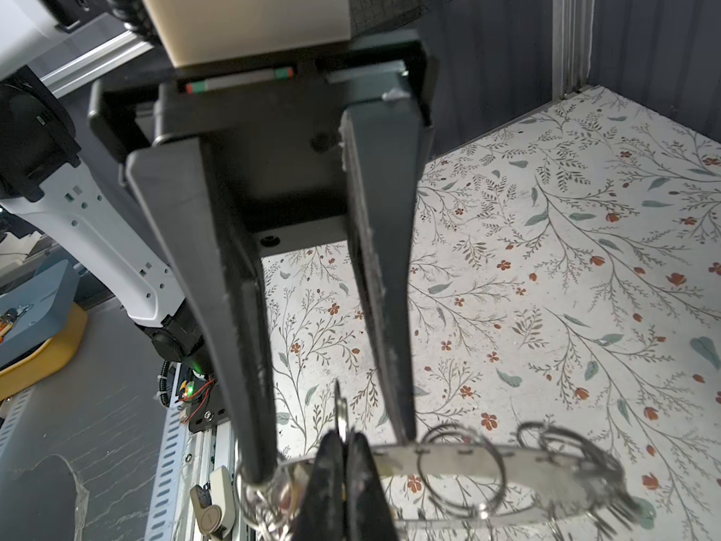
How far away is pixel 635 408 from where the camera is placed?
0.358 metres

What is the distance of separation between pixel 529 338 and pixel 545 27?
57.9cm

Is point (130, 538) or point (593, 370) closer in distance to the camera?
point (593, 370)

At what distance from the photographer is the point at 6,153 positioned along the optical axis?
11.16 inches

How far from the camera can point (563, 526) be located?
12.74 inches

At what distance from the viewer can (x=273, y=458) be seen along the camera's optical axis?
0.290 feet

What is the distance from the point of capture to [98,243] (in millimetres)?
361

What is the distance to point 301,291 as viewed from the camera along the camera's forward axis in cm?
60.7

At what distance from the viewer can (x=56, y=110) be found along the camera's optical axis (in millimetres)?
312

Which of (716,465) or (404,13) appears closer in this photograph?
(716,465)

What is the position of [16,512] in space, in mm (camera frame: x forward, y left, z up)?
(522, 495, -324)

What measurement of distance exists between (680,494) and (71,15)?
0.509 metres

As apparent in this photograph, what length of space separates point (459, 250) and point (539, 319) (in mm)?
149

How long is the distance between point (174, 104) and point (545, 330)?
43.9 cm

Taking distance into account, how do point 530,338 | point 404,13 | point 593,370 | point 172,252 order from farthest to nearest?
point 404,13 → point 530,338 → point 593,370 → point 172,252

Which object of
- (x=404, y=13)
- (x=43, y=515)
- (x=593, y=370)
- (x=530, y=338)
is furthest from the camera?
(x=43, y=515)

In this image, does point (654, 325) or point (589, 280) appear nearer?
point (654, 325)

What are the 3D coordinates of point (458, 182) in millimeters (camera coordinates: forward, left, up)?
(641, -172, 148)

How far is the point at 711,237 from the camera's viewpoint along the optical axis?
43.1 cm

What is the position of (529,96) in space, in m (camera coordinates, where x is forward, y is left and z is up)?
(0.752, -0.353, 0.343)

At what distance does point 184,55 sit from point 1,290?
1361 millimetres

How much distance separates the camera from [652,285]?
420 millimetres
